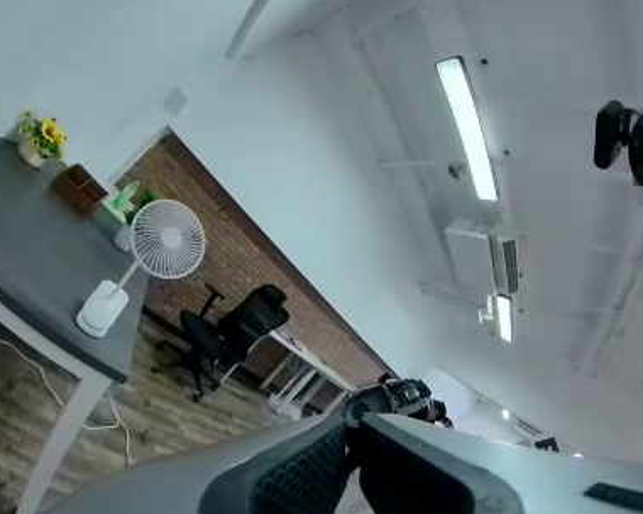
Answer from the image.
(1) Give me the depth of the surface at <229, 399>. Round it.
Solution: 7 feet
(2) checking depth order, the fan at <146, 257> or the surface at <259, 264> nearer the camera?
Solution: the fan at <146, 257>
(3) How far away from the viewer does the surface at <500, 296> sit? Round it.
Solution: 9 feet
(4) is the surface at <442, 267> behind the surface at <459, 163> depth-wise
Yes or no?
Solution: yes
(5) Camera-wise, the surface at <540, 393> or the surface at <483, 166>, which is closer?
Solution: the surface at <483, 166>
(6) What's the straight distance from the surface at <259, 264> over to the surface at <459, 163>? Round it.
Solution: 7 feet
(7) How far apart are the surface at <540, 393> and the fan at <146, 257> in real space, point to point? Round it.
Solution: 19 feet
